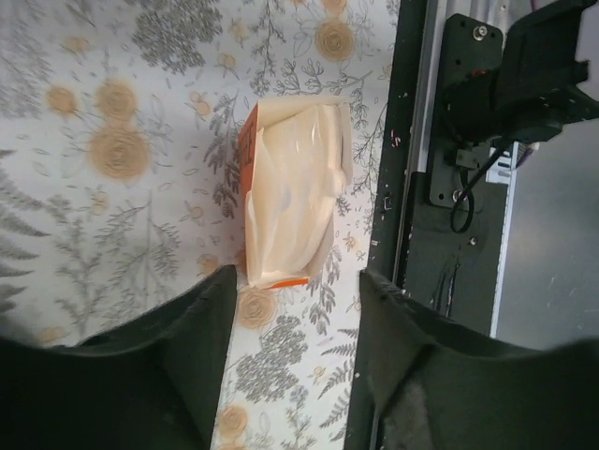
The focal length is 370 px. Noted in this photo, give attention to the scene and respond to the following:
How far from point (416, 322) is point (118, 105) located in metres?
0.296

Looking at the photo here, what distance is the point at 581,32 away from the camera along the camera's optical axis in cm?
23.5

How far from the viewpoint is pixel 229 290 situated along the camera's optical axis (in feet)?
0.449

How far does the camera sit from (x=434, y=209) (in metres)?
0.385

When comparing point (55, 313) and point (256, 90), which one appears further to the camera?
point (256, 90)

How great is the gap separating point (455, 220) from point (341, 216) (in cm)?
13.0

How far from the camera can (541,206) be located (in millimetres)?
429

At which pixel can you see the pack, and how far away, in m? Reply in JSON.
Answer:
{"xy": [292, 202], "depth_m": 0.236}

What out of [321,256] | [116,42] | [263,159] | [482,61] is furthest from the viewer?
[482,61]

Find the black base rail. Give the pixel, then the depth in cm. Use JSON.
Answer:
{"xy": [449, 234], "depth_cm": 39.0}

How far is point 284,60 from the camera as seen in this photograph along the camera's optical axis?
33.3 centimetres

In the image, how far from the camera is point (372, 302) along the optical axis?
0.407ft

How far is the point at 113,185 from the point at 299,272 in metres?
0.166

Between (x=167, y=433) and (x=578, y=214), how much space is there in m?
0.531

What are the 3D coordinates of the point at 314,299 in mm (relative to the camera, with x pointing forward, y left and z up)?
(349, -13, -68)

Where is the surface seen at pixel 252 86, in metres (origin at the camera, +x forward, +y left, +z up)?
(0.325, 0.043, 0.126)

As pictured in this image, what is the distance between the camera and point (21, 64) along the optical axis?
273 millimetres

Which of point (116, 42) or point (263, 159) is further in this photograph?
point (116, 42)

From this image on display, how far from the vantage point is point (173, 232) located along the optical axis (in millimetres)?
309
